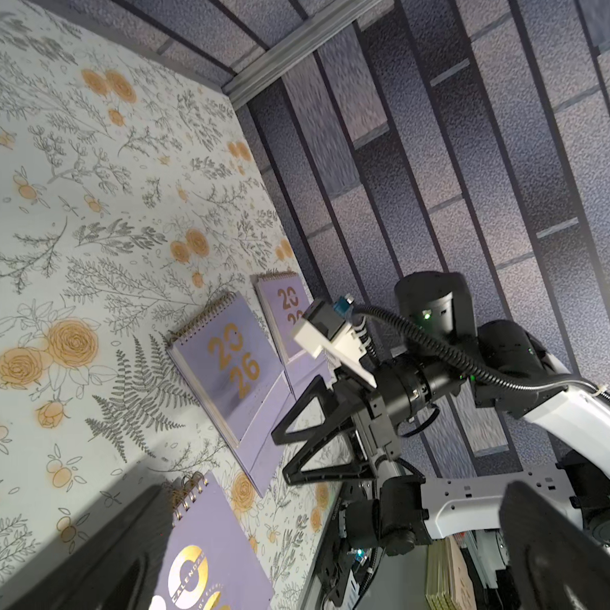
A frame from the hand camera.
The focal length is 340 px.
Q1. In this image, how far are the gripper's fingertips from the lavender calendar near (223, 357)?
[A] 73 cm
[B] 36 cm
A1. [B]

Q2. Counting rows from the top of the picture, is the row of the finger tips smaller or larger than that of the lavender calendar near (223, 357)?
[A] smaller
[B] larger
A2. [B]

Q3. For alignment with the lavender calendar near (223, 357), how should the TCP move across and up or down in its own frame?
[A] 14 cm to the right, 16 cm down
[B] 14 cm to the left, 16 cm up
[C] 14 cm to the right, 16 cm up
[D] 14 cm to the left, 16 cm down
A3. [D]

